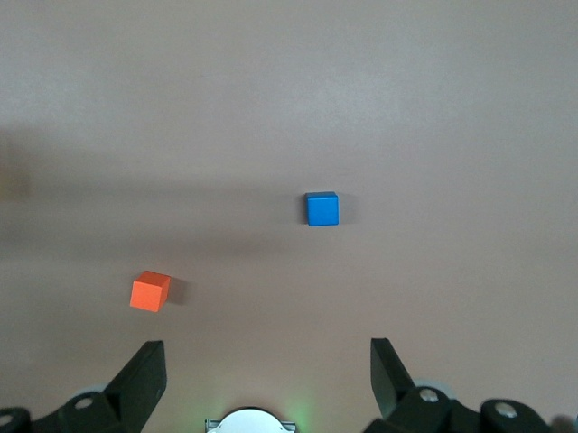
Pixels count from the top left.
1. What is the remaining forward travel for the fingers to reach the blue cube near <321, 207>? Roughly is fine.
Around 41 centimetres
2. can u tell if the blue cube near <321, 207> is left or right of gripper
Right
3. gripper cam: up or down to line up with the blue cube near <321, 207>?
Up
